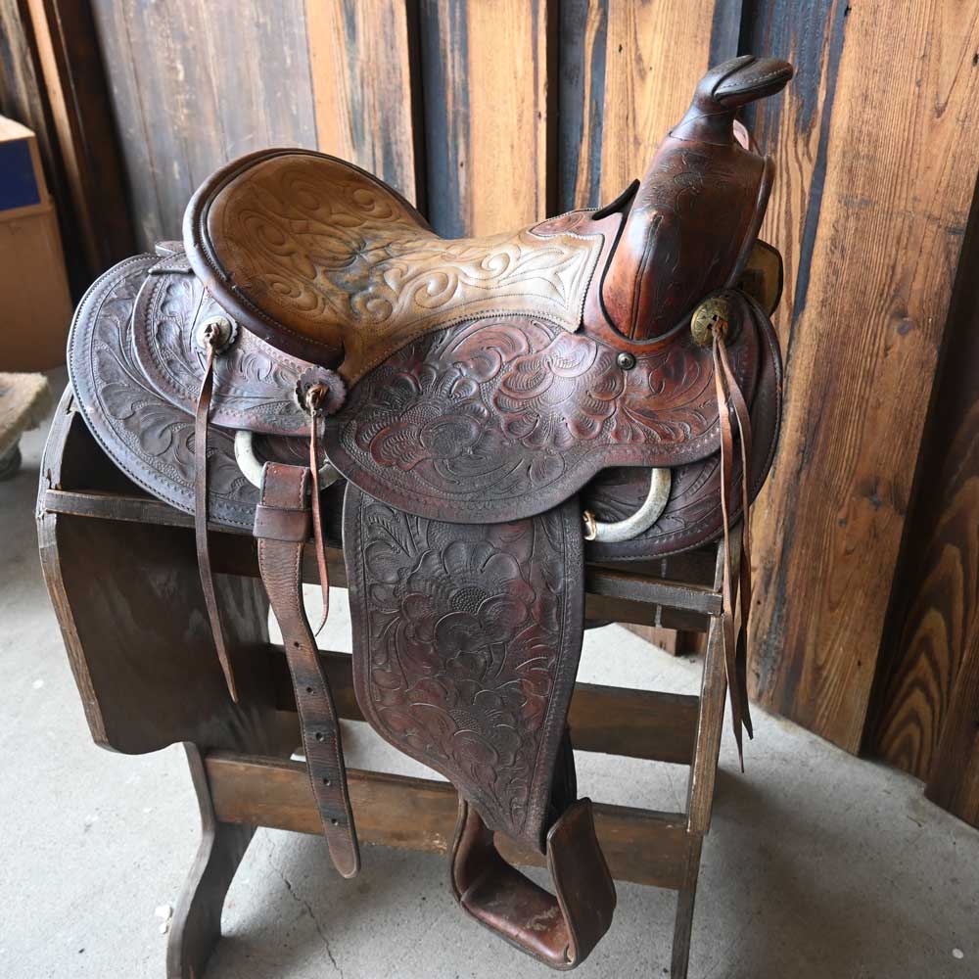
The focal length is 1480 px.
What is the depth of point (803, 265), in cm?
181.2
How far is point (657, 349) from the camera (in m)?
1.398
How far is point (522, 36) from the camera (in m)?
1.969
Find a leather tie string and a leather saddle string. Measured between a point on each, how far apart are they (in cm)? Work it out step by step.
Leather tie string: pixel (727, 586), depth ≈ 134.4 cm
Leather saddle string: pixel (724, 514), depth ≈ 134.0 cm
Difference across the image ≈ 6.6 cm
Depth difference = 134.4 - 134.0 = 0.4 cm
Total distance = √(difference across the image² + depth difference²) = √(6.6² + 0.4²) = 6.6 cm
